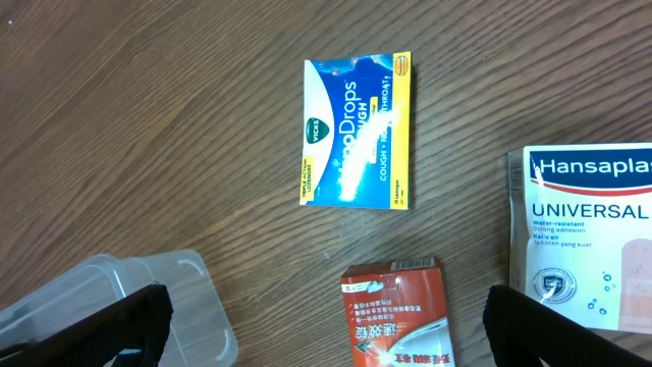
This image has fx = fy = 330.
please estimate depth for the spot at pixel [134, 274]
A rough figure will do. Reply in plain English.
The depth at the spot at pixel [134, 274] is 23 centimetres.
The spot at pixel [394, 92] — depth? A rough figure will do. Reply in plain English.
Looking through the camera, the spot at pixel [394, 92] is about 23 centimetres away.
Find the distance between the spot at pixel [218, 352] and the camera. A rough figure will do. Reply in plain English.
The spot at pixel [218, 352] has a depth from the camera of 27 centimetres.
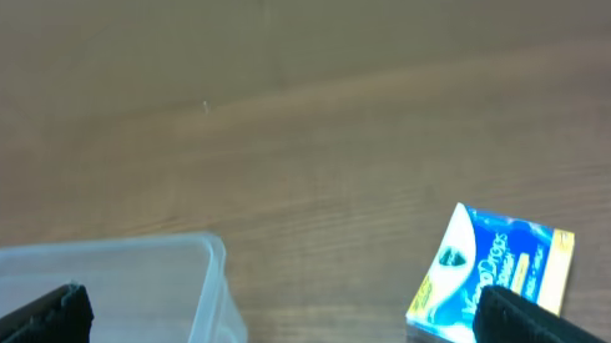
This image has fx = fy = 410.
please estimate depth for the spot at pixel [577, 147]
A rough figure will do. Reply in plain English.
The depth at the spot at pixel [577, 147] is 40 centimetres.
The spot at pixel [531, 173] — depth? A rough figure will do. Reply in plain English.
Looking through the camera, the spot at pixel [531, 173] is about 39 centimetres away.
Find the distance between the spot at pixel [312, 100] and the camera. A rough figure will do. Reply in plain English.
The spot at pixel [312, 100] has a depth from the camera of 57 centimetres.
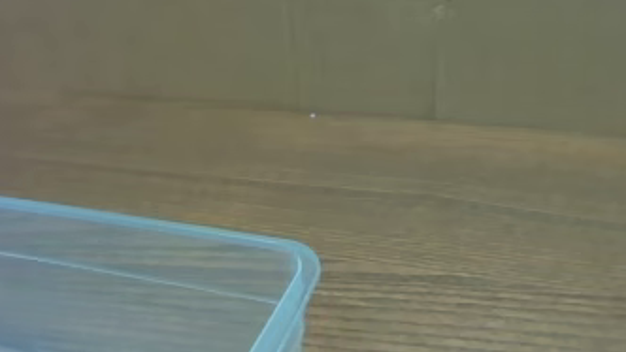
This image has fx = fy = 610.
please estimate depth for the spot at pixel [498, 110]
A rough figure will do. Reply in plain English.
The depth at the spot at pixel [498, 110] is 59 centimetres.
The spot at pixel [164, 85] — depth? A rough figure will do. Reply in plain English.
Looking through the camera, the spot at pixel [164, 85] is about 71 centimetres away.
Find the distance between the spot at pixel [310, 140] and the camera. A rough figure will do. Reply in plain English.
The spot at pixel [310, 140] has a depth from the camera of 60 centimetres.
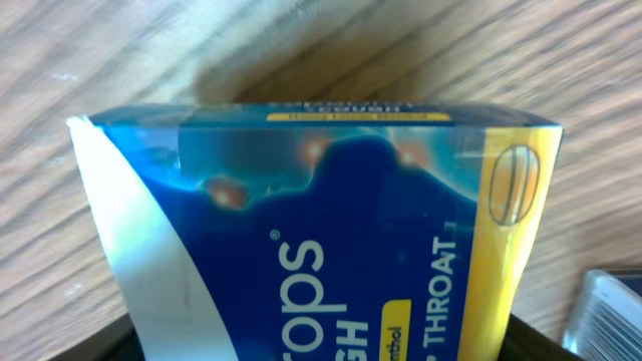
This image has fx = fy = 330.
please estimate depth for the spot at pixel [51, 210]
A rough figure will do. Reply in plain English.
The depth at the spot at pixel [51, 210] is 11 centimetres.
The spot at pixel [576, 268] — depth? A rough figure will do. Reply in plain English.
Looking through the camera, the spot at pixel [576, 268] is about 13 centimetres away.
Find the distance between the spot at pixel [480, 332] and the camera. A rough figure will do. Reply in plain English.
The spot at pixel [480, 332] has a depth from the camera of 6 centimetres.
